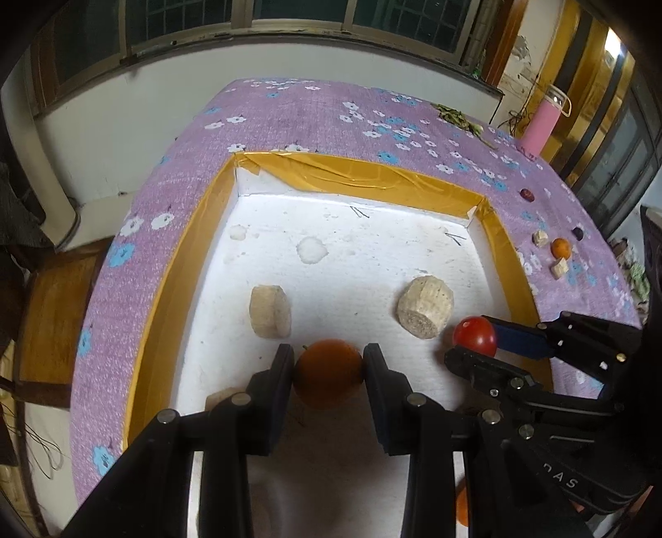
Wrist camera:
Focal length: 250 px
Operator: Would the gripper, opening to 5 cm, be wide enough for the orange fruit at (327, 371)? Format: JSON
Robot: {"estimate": true}
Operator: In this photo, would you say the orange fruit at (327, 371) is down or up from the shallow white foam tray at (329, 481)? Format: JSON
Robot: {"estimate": "up"}
